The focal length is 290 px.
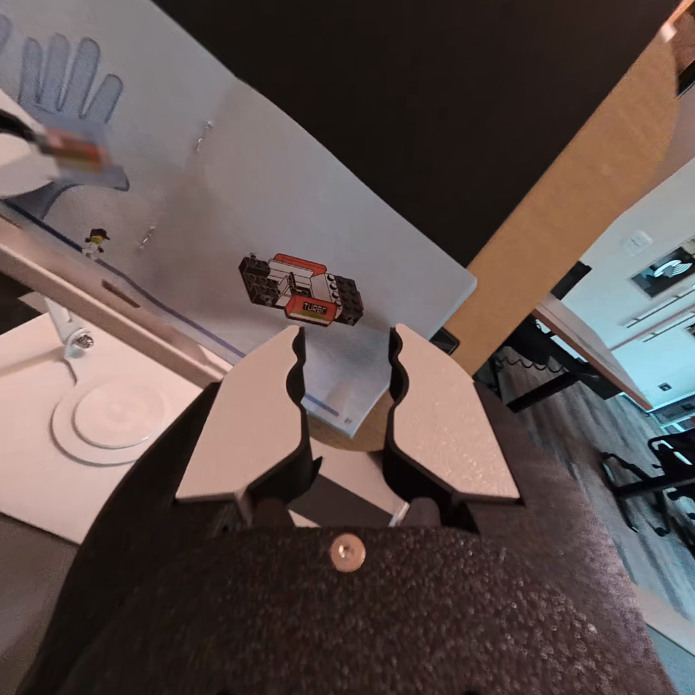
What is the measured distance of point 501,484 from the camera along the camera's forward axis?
0.064 meters

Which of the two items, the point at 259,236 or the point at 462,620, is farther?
the point at 259,236

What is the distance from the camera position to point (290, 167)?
0.402 ft

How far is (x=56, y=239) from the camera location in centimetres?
12.4

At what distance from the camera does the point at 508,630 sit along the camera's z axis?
0.041m

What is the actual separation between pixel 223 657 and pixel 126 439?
260 mm

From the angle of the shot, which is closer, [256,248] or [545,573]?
[545,573]

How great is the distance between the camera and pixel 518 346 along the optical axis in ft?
6.663

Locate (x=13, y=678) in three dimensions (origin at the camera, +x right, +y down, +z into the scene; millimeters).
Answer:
(-180, 178, 157)

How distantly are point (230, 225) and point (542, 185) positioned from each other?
0.139 m

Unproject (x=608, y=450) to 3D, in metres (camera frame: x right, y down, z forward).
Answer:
(2.646, 1.041, 2.958)

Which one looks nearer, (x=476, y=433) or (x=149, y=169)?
(x=476, y=433)

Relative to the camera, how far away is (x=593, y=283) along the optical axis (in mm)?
3927

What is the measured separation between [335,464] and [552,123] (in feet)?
1.101

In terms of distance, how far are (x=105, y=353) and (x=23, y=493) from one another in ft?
0.397

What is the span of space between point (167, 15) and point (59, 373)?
268 mm

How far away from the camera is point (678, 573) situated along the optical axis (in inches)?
86.25

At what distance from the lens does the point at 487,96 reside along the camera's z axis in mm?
118

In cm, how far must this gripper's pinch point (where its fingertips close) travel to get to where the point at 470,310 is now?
6.2

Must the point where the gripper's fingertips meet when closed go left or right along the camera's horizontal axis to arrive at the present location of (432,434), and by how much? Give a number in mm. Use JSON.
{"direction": "right", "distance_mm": 22}

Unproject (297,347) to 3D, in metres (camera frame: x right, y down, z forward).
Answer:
(-0.019, 0.000, 0.114)

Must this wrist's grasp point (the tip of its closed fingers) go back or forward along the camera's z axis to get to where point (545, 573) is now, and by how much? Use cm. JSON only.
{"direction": "back", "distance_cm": 9.4}

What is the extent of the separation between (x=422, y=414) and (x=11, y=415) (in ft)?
0.992

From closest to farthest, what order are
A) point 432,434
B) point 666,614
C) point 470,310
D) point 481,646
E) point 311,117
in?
1. point 481,646
2. point 432,434
3. point 311,117
4. point 470,310
5. point 666,614

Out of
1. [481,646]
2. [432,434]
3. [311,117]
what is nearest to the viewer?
[481,646]

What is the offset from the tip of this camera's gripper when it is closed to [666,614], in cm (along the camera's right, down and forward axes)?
(61.1, 52.0, 41.4)

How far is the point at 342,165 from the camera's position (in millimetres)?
123
